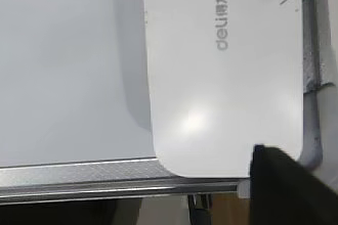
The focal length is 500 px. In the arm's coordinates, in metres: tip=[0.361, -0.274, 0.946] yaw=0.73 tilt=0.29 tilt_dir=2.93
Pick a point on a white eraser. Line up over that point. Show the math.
White eraser: pixel (222, 13)
Where the gripper would land: (154, 90)
Error right in the image: about 0.028 m
Error up in the image: about 0.033 m
Image right, in the arm's axes = (cos(yaw), sin(yaw)) = (cos(0.73), sin(0.73)) = (0.745, 0.667)
Image up, in the arm's axes = (-sin(yaw), cos(yaw)) = (-0.667, 0.745)
Move = error right * image right + error up * image up = 0.028 * (0.745, 0.667) + 0.033 * (-0.667, 0.745) = (-0.001, 0.043) m
New position = tip + move = (0.361, -0.274) + (-0.001, 0.043) = (0.360, -0.231) m
Distance to move = sqrt((-0.001)^2 + 0.043^2) = 0.043 m
Lined up to begin with (within 0.02 m)? 0.043 >= 0.02, so no
